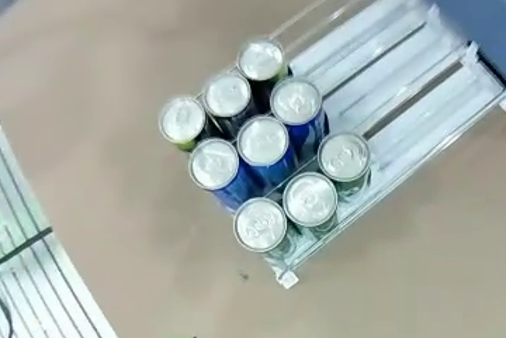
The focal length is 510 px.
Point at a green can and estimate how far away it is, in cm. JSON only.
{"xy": [309, 195], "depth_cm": 48.1}
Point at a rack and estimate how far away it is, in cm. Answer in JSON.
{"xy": [404, 82], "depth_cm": 63.7}
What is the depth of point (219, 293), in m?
0.611
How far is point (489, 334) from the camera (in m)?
0.583
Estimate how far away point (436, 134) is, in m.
0.623
